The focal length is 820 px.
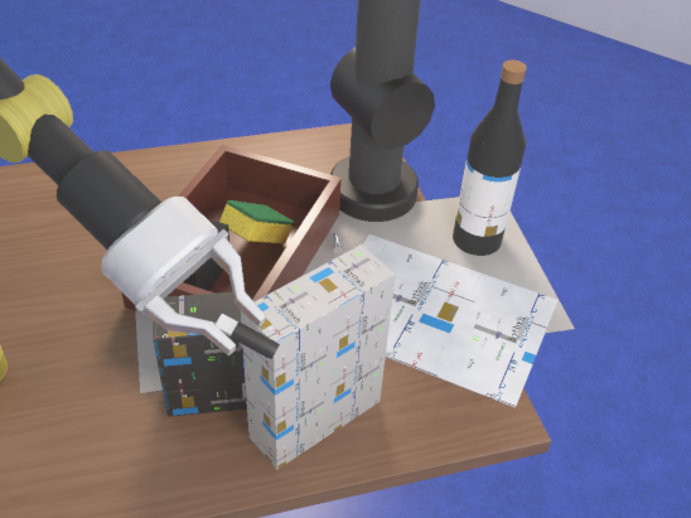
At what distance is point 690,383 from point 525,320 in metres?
1.130

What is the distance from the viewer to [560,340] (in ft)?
7.028

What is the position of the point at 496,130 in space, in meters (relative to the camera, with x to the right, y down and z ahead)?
(0.201, -0.171, 1.093)

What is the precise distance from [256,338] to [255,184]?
26.61 inches

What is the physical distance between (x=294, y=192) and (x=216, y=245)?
24.38 inches

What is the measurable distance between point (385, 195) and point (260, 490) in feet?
1.703

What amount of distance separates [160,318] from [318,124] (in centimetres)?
221.8

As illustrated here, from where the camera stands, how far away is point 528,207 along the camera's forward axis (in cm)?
252.7

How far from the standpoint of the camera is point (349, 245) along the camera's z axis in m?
1.237

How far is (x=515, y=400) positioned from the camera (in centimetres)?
104.4

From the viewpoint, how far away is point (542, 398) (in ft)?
6.577

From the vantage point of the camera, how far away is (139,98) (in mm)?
2850

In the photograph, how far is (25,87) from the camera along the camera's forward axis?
0.668 meters

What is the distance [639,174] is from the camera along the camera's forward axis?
2.671 metres

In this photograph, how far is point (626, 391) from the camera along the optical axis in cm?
203.3

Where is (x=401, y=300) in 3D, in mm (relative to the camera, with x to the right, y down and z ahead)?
(80, 59, 1160)

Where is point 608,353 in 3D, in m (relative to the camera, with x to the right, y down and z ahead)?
(0.683, 0.246, 2.119)
